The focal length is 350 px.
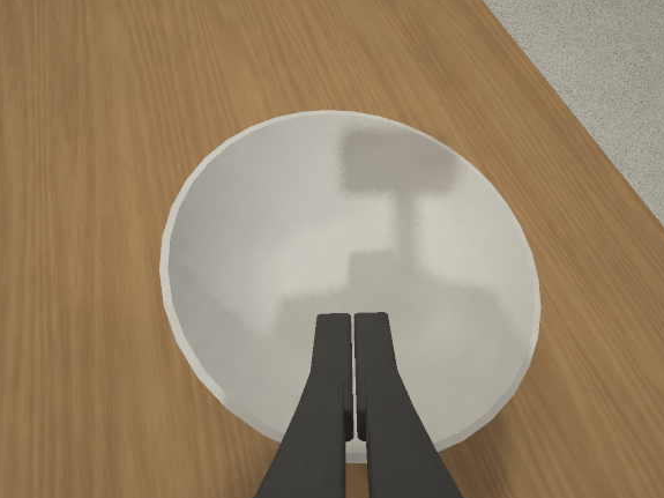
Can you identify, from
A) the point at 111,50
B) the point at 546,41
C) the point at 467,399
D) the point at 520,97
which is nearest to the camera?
the point at 467,399

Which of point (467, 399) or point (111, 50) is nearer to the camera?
point (467, 399)

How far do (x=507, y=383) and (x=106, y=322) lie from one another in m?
0.180

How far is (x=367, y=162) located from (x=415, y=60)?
0.508ft

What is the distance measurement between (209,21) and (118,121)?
0.401ft

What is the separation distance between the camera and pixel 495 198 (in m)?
0.188

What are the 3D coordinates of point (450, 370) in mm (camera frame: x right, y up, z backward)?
(56, -57, -162)

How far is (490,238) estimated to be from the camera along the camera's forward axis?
0.621ft

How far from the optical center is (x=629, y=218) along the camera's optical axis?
259 millimetres

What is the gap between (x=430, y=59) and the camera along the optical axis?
0.311 meters

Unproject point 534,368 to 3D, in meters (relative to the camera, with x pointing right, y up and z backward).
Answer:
(0.113, -0.066, -0.190)

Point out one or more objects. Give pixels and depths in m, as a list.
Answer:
- bowl [350,250]: 0.201 m

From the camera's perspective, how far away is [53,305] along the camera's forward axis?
0.167 meters

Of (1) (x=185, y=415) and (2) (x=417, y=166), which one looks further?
(2) (x=417, y=166)

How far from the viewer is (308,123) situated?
195mm

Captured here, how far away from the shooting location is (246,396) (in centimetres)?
13.0

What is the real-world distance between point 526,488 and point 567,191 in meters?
0.206

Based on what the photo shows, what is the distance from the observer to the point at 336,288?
18.9cm
